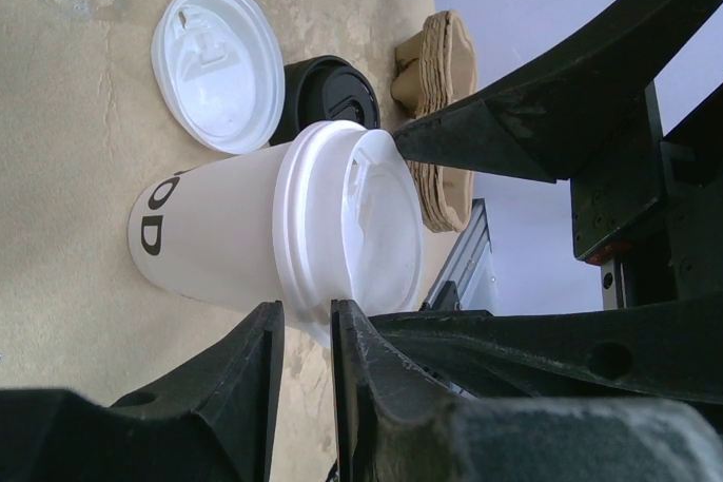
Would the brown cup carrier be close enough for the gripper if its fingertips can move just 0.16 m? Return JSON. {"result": false}
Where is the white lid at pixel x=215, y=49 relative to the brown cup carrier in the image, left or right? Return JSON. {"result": "left"}
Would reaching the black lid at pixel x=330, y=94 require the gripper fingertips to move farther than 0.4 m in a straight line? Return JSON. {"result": false}
